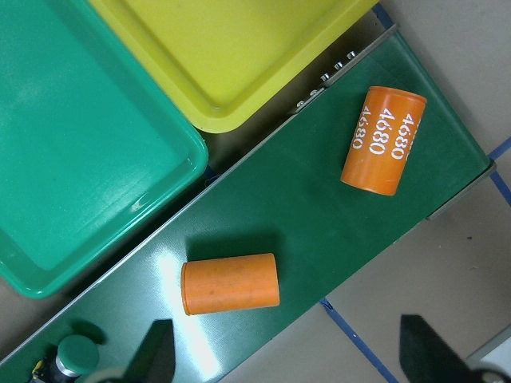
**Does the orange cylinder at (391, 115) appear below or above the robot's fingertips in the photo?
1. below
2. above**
2

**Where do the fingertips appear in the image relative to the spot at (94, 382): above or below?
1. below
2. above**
2

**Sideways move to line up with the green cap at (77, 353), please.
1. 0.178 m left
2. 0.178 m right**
1

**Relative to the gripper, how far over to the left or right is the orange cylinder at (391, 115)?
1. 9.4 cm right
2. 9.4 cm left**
1

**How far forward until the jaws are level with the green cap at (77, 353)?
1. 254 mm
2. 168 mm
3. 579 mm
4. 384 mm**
2

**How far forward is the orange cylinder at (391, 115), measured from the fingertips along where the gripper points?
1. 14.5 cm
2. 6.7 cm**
1

